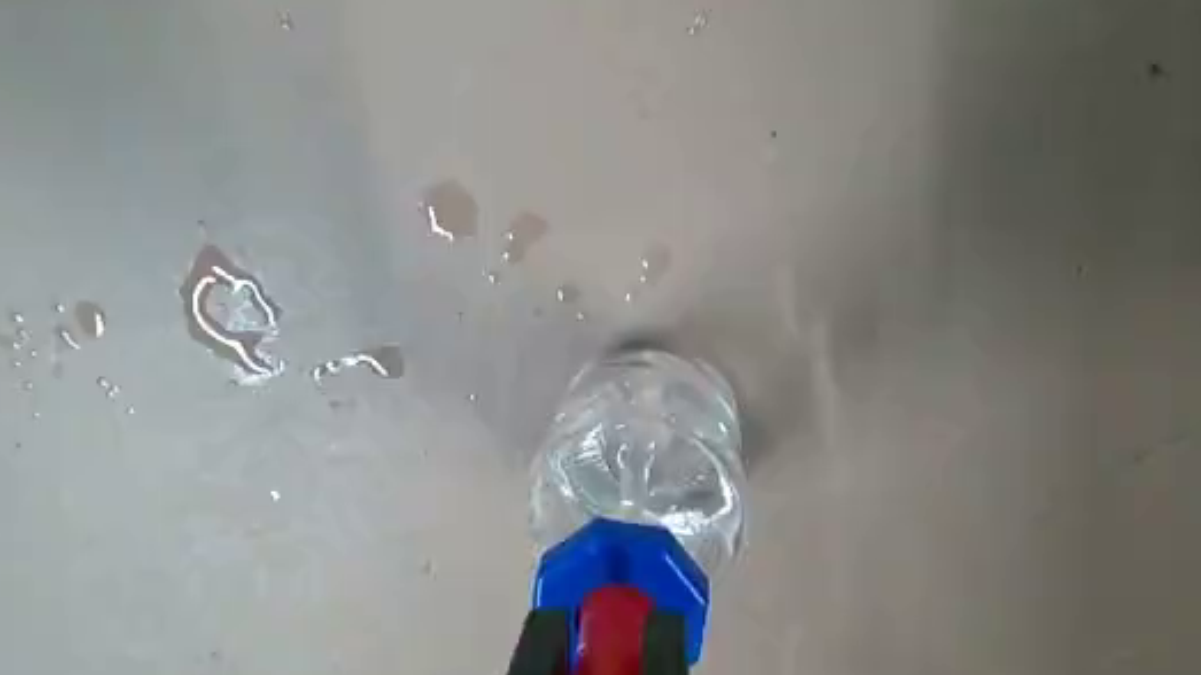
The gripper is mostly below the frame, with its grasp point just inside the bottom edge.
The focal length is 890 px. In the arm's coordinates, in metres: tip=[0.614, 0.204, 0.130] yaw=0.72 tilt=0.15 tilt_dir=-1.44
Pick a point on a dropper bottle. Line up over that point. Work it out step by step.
Dropper bottle: at (641, 455)
Where the gripper would land: (611, 655)
Gap right in the picture ≈ -0.001 m
Gap up in the picture ≈ 0.012 m
Picture right, in the arm's axes = (cos(yaw), sin(yaw)) = (cos(0.72), sin(0.72)) = (0.752, 0.659)
Picture up, in the arm's axes = (-sin(yaw), cos(yaw)) = (-0.659, 0.752)
Move = gap right · picture right + gap up · picture up = -0.001 · (0.752, 0.659) + 0.012 · (-0.659, 0.752) = (-0.009, 0.008) m
New position = tip + move = (0.614, 0.204) + (-0.009, 0.008) = (0.605, 0.212) m
Distance to move = √((-0.009)² + 0.008²) = 0.012 m
Lined up to begin with (within 0.02 m)? 0.012 < 0.02, so yes
